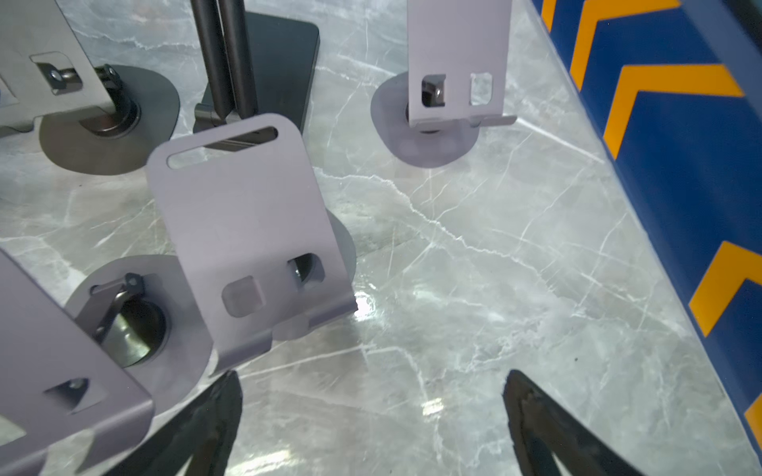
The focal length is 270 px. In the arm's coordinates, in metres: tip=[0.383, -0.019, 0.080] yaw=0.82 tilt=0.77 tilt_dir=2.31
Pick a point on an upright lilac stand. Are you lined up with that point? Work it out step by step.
Upright lilac stand: pixel (247, 231)
Going straight down, the gripper lands at: (364, 359)
Offset right in the image ≈ -0.053 m
Offset up in the image ≈ 0.052 m
Image right, in the arm's axes = (cos(yaw), sin(yaw)) = (cos(0.82), sin(0.82)) = (0.682, 0.731)
Image up, in the arm's axes = (-sin(yaw), cos(yaw)) = (-0.731, 0.682)
Move = offset right × image right + offset up × image up = -0.053 × (0.682, 0.731) + 0.052 × (-0.731, 0.682) = (-0.074, -0.003) m
New position = tip + move = (0.383, -0.019) + (-0.074, -0.003) = (0.309, -0.022) m
Length of the move = √((-0.074)² + (-0.003)²) = 0.074 m
Lined up (within 0.02 m)? 0.074 ≥ 0.02, so no
